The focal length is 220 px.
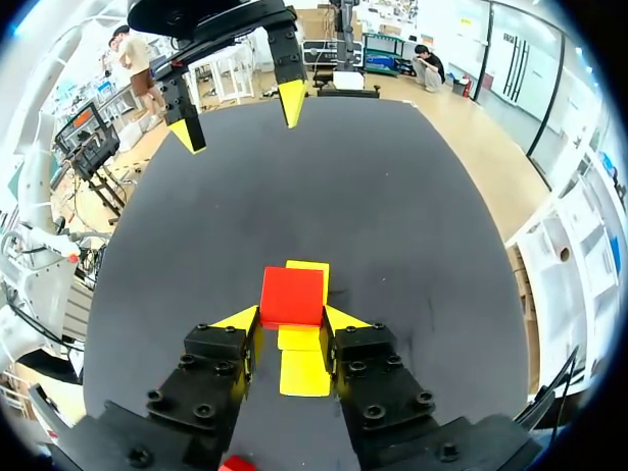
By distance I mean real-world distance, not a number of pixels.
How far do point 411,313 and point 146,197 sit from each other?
0.464 meters

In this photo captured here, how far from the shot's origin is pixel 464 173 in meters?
0.335

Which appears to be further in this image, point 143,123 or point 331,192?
point 143,123

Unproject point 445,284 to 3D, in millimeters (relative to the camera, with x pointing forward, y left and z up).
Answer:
(228, -165, -62)

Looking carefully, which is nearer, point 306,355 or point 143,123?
point 306,355

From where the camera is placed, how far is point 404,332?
0.663ft

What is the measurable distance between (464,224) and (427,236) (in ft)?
0.259

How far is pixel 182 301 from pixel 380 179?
1.075 ft

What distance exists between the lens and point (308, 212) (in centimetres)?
28.6

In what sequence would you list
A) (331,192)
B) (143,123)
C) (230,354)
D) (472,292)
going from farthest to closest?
(143,123) > (331,192) > (472,292) > (230,354)

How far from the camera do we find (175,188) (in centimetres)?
32.1

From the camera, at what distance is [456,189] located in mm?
312

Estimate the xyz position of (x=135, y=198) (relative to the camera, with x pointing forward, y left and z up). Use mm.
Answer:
(314, 351, 72)

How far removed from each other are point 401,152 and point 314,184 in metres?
0.188

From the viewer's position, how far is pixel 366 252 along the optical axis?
255 mm

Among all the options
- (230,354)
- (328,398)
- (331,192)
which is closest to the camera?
(230,354)

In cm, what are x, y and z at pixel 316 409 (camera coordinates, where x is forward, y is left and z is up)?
(16.2, -0.6, -17.2)

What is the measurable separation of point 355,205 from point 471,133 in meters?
2.677

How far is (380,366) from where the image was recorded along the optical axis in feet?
0.201

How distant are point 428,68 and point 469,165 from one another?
2.044m

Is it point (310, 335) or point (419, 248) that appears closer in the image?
point (310, 335)

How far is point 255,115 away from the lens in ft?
1.449

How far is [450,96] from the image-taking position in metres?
2.481
